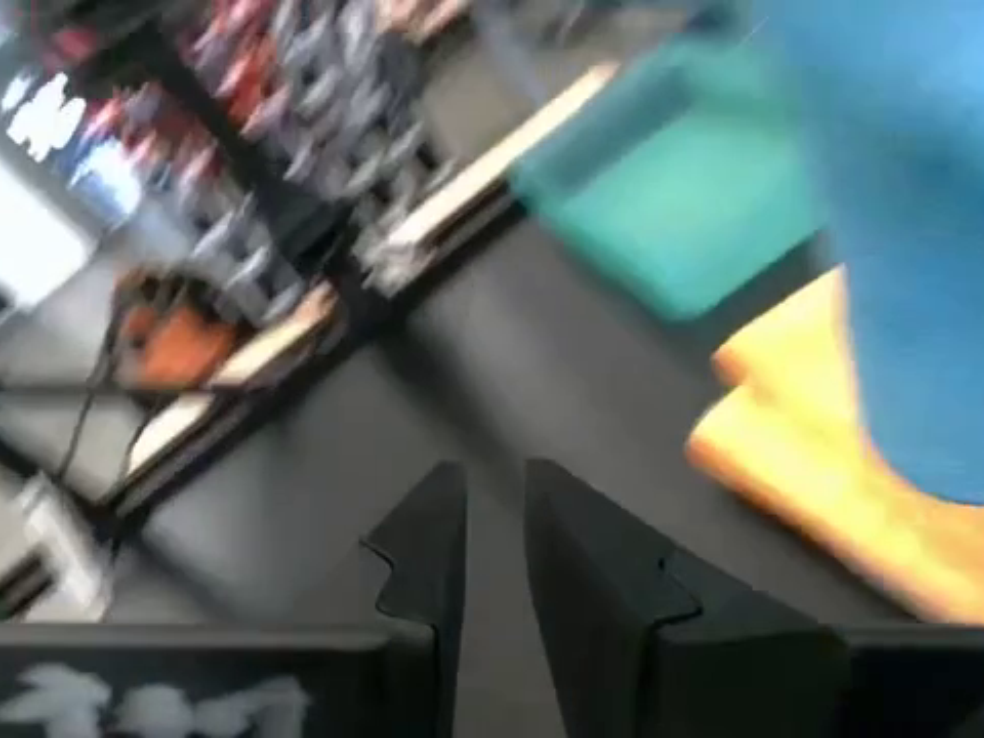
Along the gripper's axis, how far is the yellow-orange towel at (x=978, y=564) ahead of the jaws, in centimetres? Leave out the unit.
10.5
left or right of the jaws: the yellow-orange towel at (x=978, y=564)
right
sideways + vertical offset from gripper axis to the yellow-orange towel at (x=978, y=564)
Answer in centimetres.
19.1 right and 9.5 down
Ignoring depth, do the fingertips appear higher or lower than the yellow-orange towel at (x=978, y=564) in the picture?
higher
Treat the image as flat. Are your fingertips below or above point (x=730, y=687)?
above
